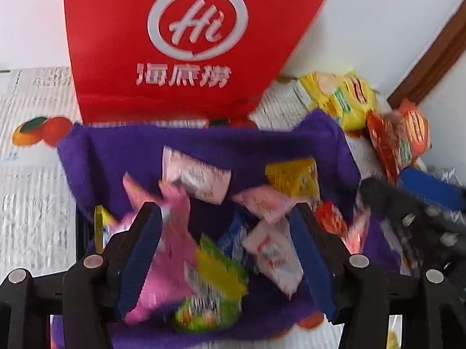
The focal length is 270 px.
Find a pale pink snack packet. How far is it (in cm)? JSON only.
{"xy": [206, 181], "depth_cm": 27.2}
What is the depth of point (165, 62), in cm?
24.3
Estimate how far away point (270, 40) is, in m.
0.248
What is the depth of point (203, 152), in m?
0.301
